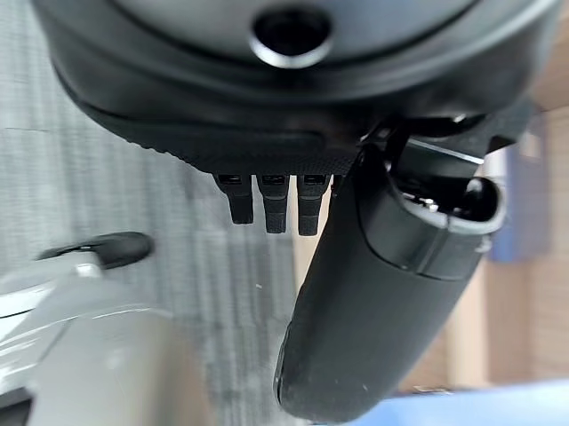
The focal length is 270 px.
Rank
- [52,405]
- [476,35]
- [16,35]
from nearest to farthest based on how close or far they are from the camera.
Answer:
[476,35]
[52,405]
[16,35]

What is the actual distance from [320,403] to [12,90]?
734 millimetres

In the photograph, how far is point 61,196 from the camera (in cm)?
52.7

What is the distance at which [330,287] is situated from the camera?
0.076 m

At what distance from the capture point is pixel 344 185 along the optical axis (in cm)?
6.9

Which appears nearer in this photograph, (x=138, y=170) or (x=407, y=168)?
(x=407, y=168)

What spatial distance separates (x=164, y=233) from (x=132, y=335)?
47.7 centimetres

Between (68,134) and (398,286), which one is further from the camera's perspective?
(68,134)

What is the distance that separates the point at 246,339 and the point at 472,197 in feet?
2.502

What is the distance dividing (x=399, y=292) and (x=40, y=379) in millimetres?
214

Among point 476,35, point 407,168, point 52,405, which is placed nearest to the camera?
point 476,35

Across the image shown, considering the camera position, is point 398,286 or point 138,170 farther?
point 138,170

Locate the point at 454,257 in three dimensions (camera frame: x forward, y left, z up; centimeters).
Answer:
(6.0, -3.5, -0.8)

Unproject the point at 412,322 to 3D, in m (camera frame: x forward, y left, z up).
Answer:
(0.070, -0.030, -0.026)

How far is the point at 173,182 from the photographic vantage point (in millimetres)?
633

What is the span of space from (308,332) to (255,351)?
740mm

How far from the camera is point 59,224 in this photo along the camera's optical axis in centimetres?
52.5

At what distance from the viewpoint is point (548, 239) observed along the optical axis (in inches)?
23.84

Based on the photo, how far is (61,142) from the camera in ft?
1.733

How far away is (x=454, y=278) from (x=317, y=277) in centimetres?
3.5

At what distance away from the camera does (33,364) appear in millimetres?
169

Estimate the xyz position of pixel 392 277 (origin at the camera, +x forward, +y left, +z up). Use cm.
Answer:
(6.5, -2.3, -1.3)

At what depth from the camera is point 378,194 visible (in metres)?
0.061
